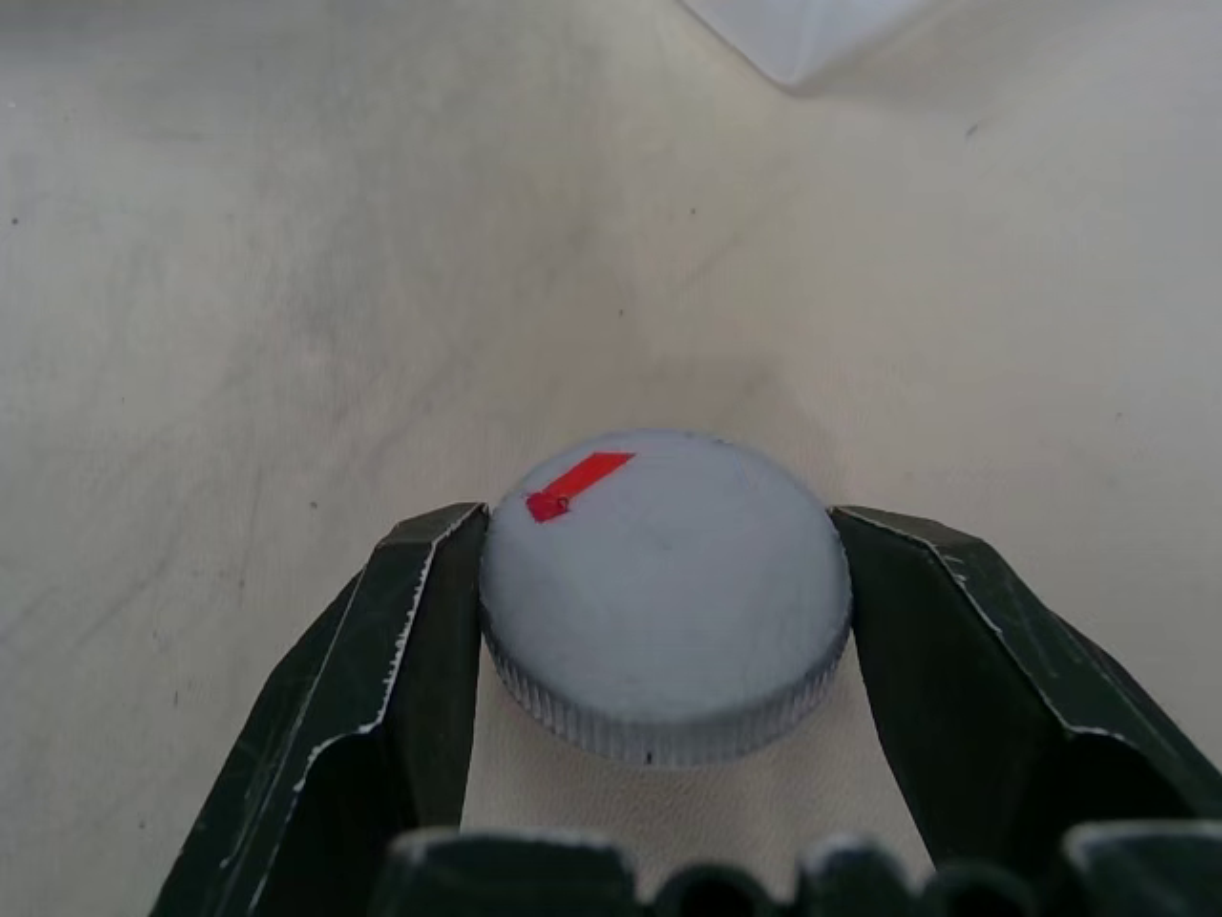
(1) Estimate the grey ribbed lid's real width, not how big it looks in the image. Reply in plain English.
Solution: 4.3 centimeters or so.
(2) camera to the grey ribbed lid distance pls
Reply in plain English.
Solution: Approximately 8.6 centimeters.
